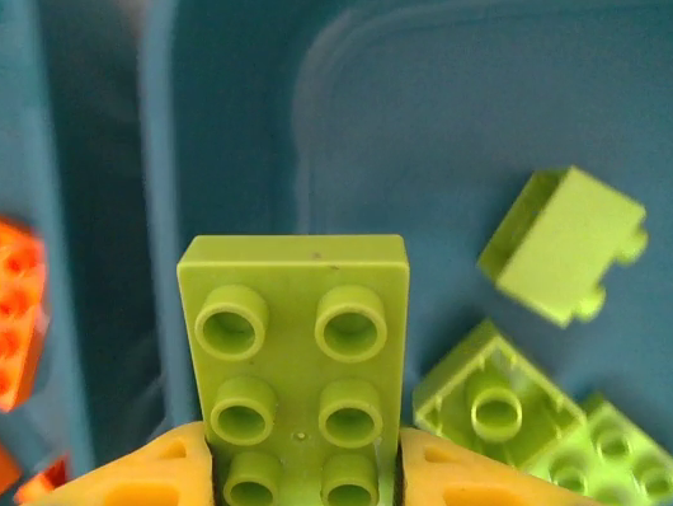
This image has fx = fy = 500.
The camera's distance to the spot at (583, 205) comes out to 5 inches.
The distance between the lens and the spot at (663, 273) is 6 inches.
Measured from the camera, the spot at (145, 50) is 4 inches away.
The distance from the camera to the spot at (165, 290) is 4 inches.
